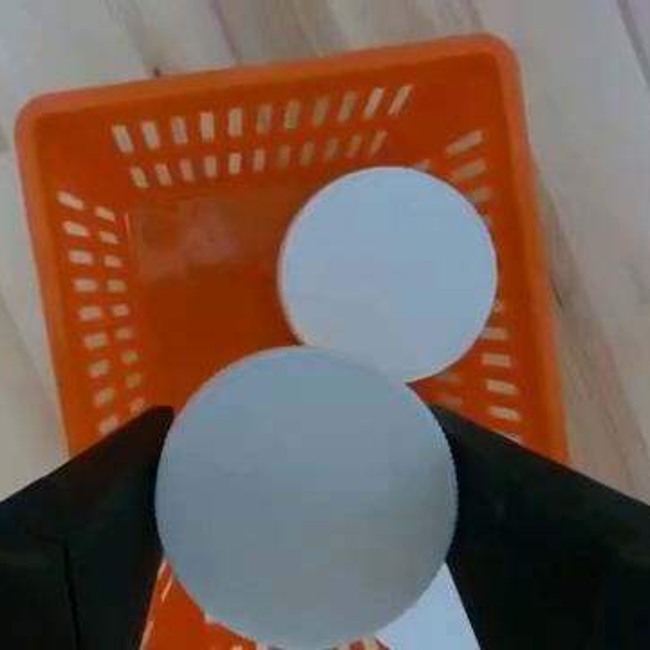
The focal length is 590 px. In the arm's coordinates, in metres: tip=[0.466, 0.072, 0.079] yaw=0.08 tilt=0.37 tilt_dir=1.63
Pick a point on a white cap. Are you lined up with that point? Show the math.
White cap: pixel (309, 497)
Where the gripper would land: (302, 432)
Offset right in the image ≈ -0.001 m
Offset up in the image ≈ -0.006 m
Image right, in the arm's axes = (cos(yaw), sin(yaw)) = (cos(0.08), sin(0.08)) = (0.997, 0.080)
Image up, in the arm's axes = (-sin(yaw), cos(yaw)) = (-0.080, 0.997)
Move = offset right × image right + offset up × image up = -0.001 × (0.997, 0.080) + (-0.006) × (-0.080, 0.997) = (-0.001, -0.006) m
Goal = tip + move = (0.466, 0.072) + (-0.001, -0.006) = (0.465, 0.066) m
Distance to move = √((-0.001)² + (-0.006)²) = 0.006 m
Lined up (within 0.02 m)? 0.006 < 0.02, so yes
